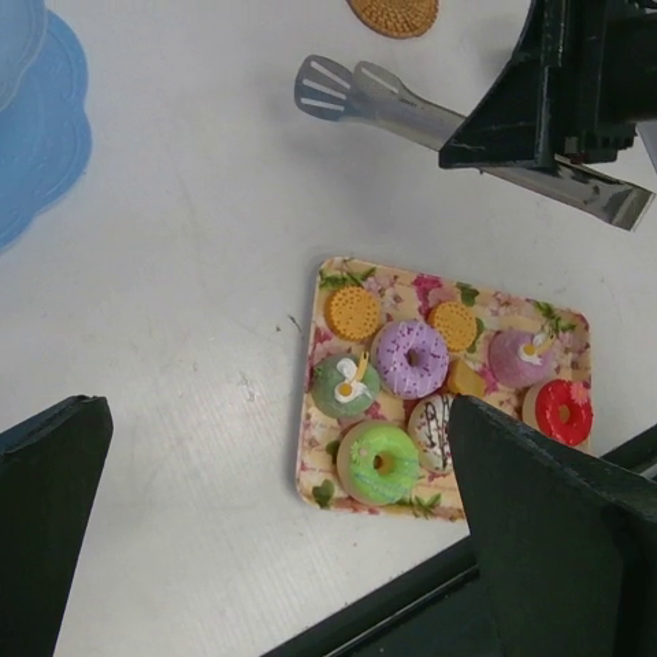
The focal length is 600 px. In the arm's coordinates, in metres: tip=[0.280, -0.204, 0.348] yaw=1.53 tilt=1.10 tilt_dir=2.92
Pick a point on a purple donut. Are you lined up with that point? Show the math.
Purple donut: pixel (411, 355)
Spot straight below the gripper: (138, 438)
Offset right in the picture: about 0.225 m
Offset up in the picture: about 0.074 m
Picture right, in the arm's axes = (cos(yaw), sin(yaw)) = (cos(1.53), sin(1.53)) = (0.041, 0.999)
Picture up, in the arm's axes = (-sin(yaw), cos(yaw)) = (-0.999, 0.041)
Move = offset right * picture right + offset up * picture up = 0.225 * (0.041, 0.999) + 0.074 * (-0.999, 0.041) = (-0.065, 0.228) m
Goal = tip + move = (0.280, -0.204) + (-0.065, 0.228) = (0.215, 0.024) m
Distance to move = sqrt((-0.065)^2 + 0.228^2) = 0.237 m
Lined up (within 0.02 m)? 0.237 >= 0.02, so no
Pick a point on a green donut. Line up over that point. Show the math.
Green donut: pixel (379, 468)
Spot straight below the gripper: (138, 438)
Offset right in the picture: about 0.193 m
Offset up in the picture: about -0.022 m
Picture right, in the arm's axes = (cos(yaw), sin(yaw)) = (cos(1.53), sin(1.53)) = (0.041, 0.999)
Picture up, in the arm's axes = (-sin(yaw), cos(yaw)) = (-0.999, 0.041)
Move = offset right * picture right + offset up * picture up = 0.193 * (0.041, 0.999) + (-0.022) * (-0.999, 0.041) = (0.030, 0.192) m
Goal = tip + move = (0.280, -0.204) + (0.030, 0.192) = (0.310, -0.012) m
Distance to move = sqrt(0.030^2 + 0.192^2) = 0.194 m
Lined up to begin with (within 0.02 m)? 0.194 >= 0.02, so no
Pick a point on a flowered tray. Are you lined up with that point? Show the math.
Flowered tray: pixel (411, 293)
Spot straight below the gripper: (138, 438)
Offset right in the picture: about 0.237 m
Offset up in the picture: about 0.134 m
Picture right, in the arm's axes = (cos(yaw), sin(yaw)) = (cos(1.53), sin(1.53)) = (0.041, 0.999)
Picture up, in the arm's axes = (-sin(yaw), cos(yaw)) = (-0.999, 0.041)
Move = offset right * picture right + offset up * picture up = 0.237 * (0.041, 0.999) + 0.134 * (-0.999, 0.041) = (-0.124, 0.242) m
Goal = tip + move = (0.280, -0.204) + (-0.124, 0.242) = (0.156, 0.038) m
Distance to move = sqrt((-0.124)^2 + 0.242^2) = 0.272 m
Lined up (within 0.02 m)? 0.272 >= 0.02, so no
